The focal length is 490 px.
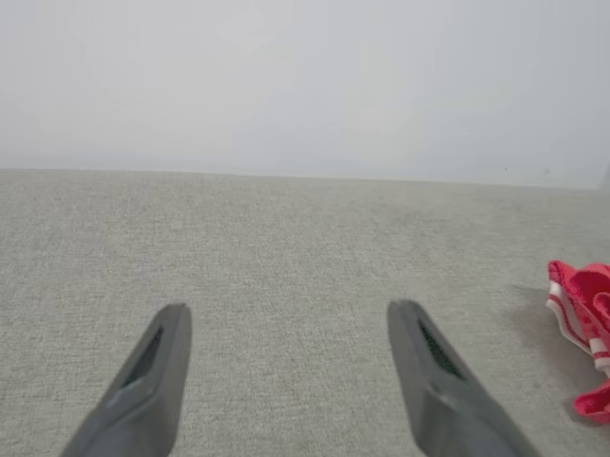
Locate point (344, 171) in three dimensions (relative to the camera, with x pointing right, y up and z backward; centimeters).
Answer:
(5.1, 7.5, -65.3)

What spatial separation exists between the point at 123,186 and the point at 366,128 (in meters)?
0.343

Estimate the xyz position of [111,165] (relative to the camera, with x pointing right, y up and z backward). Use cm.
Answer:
(-22.5, 7.4, -57.2)

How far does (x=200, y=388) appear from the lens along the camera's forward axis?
0.721 ft

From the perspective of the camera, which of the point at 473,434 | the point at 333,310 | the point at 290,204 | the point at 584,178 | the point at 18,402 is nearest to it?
the point at 473,434

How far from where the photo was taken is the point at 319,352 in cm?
24.7

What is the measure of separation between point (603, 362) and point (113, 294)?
0.252 metres

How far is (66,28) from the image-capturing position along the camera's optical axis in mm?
493

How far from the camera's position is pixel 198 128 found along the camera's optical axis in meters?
0.578

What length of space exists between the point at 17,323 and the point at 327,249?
0.602 feet

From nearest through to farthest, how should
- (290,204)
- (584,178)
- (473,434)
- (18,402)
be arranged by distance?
(473,434), (18,402), (290,204), (584,178)

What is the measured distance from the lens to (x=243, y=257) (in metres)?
0.310

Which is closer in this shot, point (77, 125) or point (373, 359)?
point (373, 359)

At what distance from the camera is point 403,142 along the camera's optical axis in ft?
2.142

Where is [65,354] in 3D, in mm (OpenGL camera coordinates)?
(-112, -59, -227)

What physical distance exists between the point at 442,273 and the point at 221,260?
140mm

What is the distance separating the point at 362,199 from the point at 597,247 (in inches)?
7.25

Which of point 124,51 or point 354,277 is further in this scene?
point 124,51

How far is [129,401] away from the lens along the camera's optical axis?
0.077m

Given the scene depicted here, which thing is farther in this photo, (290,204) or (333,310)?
(290,204)

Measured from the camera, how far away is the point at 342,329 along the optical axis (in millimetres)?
263

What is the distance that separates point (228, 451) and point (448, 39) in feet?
1.797

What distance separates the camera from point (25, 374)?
8.47 inches
